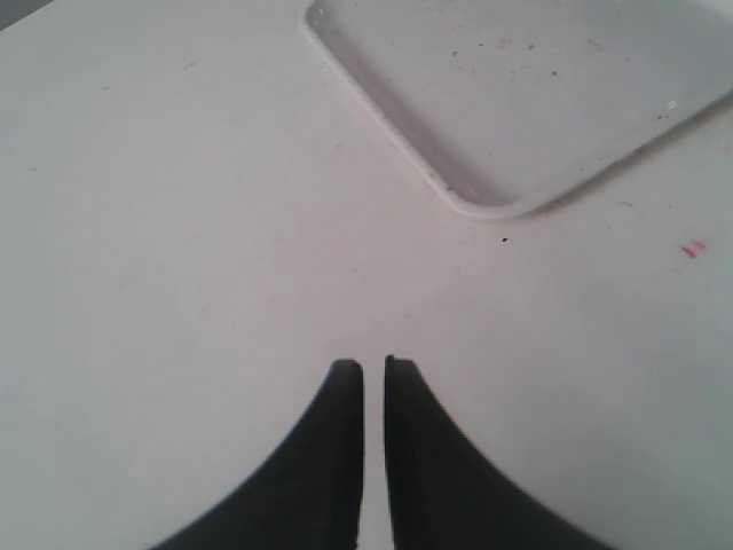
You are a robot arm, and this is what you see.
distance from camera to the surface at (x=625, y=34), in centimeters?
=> 38.1
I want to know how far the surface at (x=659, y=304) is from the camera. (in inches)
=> 11.0
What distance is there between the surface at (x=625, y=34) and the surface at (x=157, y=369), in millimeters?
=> 367
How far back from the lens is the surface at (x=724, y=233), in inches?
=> 11.6
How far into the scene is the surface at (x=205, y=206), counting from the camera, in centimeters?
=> 38.8
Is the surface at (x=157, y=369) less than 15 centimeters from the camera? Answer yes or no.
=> no
